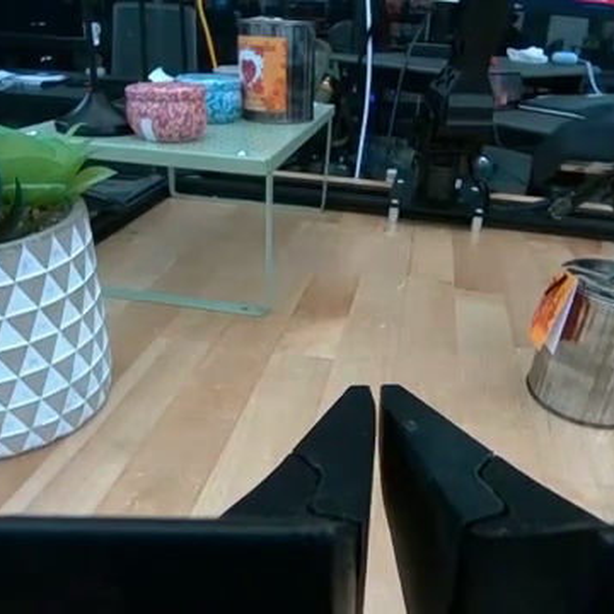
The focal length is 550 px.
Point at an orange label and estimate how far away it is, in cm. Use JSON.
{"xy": [265, 50], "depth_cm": 51.4}
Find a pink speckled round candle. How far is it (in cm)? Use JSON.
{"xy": [166, 104], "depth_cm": 41.5}
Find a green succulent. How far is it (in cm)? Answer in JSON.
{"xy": [40, 161], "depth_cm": 27.4}
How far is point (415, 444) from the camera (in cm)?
7.9
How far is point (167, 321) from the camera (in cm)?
45.0
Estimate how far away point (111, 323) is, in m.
0.45
